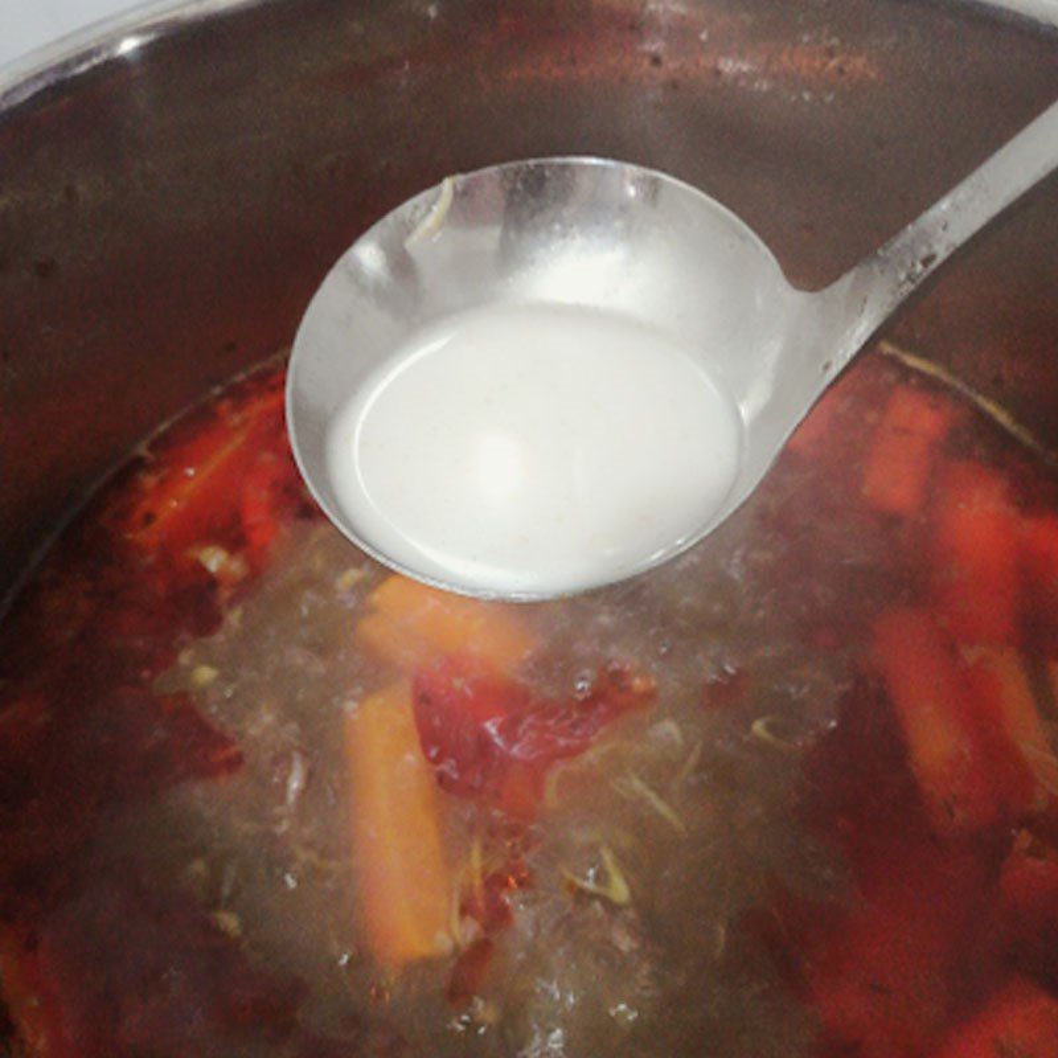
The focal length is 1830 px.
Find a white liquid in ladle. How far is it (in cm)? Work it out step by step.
Pixel: (533, 451)
Opposite edges: (327, 463), (739, 435)
Size in the image = √((739 - 327)² + (463 - 435)²) = 413 px
True size ≈ 8.2 cm
Depth = focal length × true size / size in the image = 1830 × 8.2 / 413 = 36.3 cm
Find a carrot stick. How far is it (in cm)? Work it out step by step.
Pixel: (396, 832)
Opposite edges: (380, 692), (409, 962)
Size in the image = √((409 - 380)² + (962 - 692)²) = 272 px
True size ≈ 5.2 cm
Depth = focal length × true size / size in the image = 1830 × 5.2 / 272 = 35.0 cm
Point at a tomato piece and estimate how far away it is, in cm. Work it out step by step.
Pixel: (511, 726)
Opposite edges: (421, 737), (651, 697)
Size in the image = √((651 - 421)² + (737 - 697)²) = 233 px
True size ≈ 4.7 cm
Depth = focal length × true size / size in the image = 1830 × 4.7 / 233 = 36.9 cm
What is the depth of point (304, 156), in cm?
40.8
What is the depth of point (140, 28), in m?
0.362
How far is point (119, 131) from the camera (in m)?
0.373
